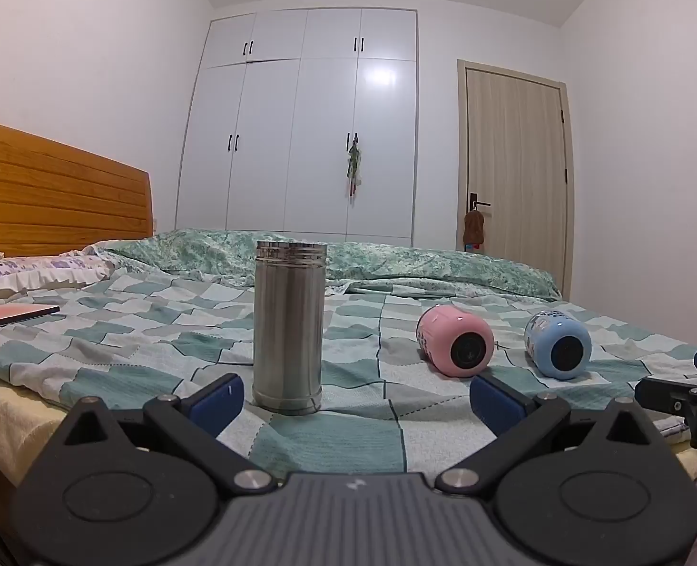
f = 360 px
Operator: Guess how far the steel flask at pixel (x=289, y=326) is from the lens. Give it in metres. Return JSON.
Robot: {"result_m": 0.286}
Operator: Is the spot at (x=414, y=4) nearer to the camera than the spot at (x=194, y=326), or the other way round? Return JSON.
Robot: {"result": "spot at (x=194, y=326)"}
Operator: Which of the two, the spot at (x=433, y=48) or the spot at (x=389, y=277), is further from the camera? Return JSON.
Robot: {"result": "spot at (x=433, y=48)"}
